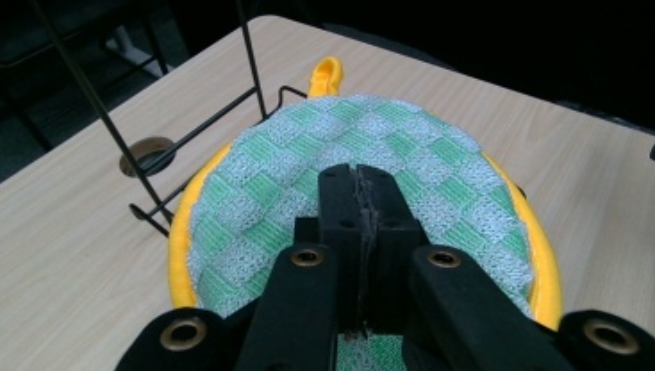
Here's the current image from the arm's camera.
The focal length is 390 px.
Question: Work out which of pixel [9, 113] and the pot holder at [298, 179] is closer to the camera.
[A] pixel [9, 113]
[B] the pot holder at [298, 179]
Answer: [B] the pot holder at [298, 179]

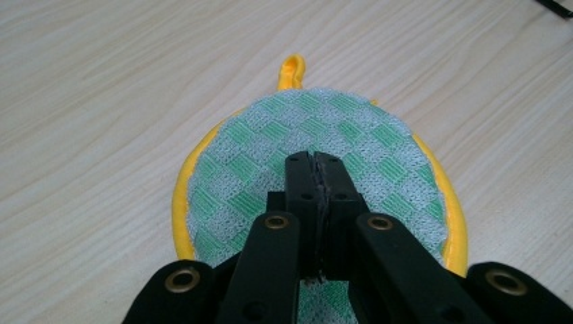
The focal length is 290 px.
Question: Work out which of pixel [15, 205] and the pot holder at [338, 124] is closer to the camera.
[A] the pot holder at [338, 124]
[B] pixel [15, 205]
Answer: [A] the pot holder at [338, 124]

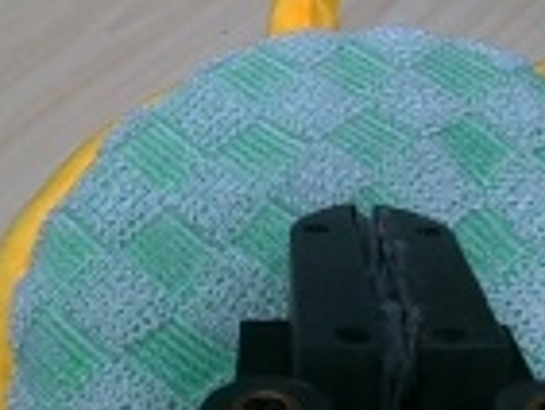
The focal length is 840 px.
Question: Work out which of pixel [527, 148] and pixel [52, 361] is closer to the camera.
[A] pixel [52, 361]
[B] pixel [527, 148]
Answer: [A] pixel [52, 361]

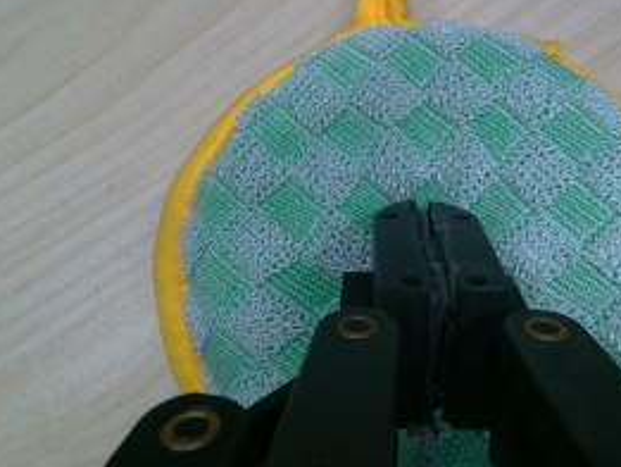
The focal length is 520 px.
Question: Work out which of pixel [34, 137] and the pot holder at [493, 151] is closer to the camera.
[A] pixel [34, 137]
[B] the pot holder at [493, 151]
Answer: [B] the pot holder at [493, 151]

